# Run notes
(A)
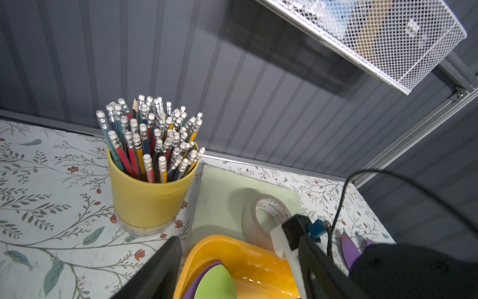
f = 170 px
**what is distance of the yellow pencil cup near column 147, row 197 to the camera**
20.5 cm

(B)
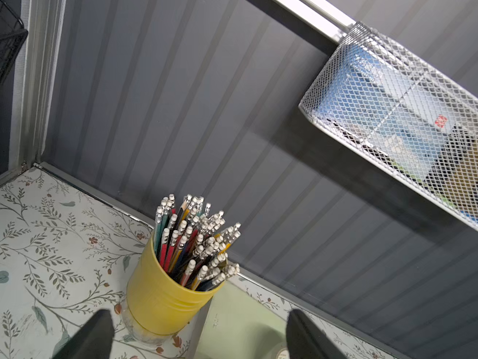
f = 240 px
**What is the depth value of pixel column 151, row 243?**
29.2 cm

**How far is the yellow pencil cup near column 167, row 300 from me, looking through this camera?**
28.7 cm

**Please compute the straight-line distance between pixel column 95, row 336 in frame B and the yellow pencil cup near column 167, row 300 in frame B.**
23.5 cm

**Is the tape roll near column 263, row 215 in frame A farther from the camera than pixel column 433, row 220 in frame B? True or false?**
false

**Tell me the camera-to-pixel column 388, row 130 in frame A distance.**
60.8 cm

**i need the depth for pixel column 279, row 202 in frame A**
35.9 cm

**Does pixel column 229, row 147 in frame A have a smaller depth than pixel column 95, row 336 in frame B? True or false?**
false

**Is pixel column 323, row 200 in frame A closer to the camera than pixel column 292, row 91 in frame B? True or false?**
false

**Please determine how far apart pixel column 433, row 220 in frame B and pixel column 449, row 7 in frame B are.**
34.4 cm

